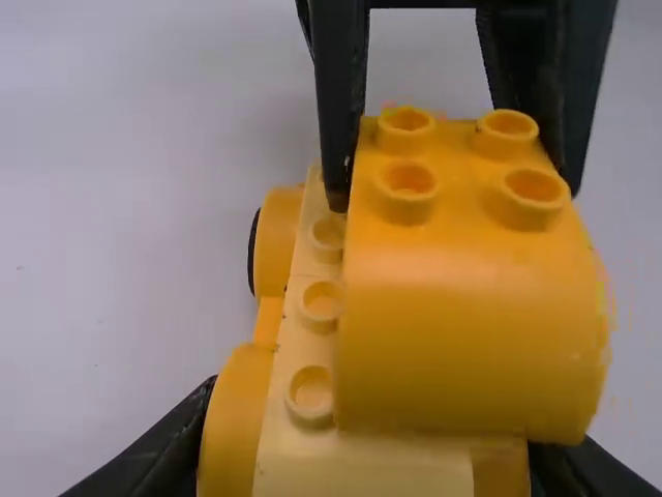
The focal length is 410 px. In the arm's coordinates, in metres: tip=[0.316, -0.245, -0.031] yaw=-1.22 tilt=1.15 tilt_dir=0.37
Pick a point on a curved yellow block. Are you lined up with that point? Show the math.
Curved yellow block: pixel (470, 321)
Spot straight below the gripper: (341, 399)
Offset right in the image ≈ 0.017 m
Offset up in the image ≈ -0.008 m (measured parallel to the ground, though from here the point appears above the landing spot)
Image right, in the arm's axes = (cos(yaw), sin(yaw)) = (cos(-1.22), sin(-1.22)) = (0.344, -0.939)
Image up, in the arm's axes = (-sin(yaw), cos(yaw)) = (0.939, 0.344)
Move = offset right × image right + offset up × image up = 0.017 × (0.344, -0.939) + (-0.008) × (0.939, 0.344) = (-0.002, -0.019) m
New position = tip + move = (0.316, -0.245) + (-0.002, -0.019) = (0.314, -0.264) m
Distance to move = √((-0.002)² + (-0.019)²) = 0.019 m
Lined up (within 0.02 m)? 0.019 < 0.02, so yes
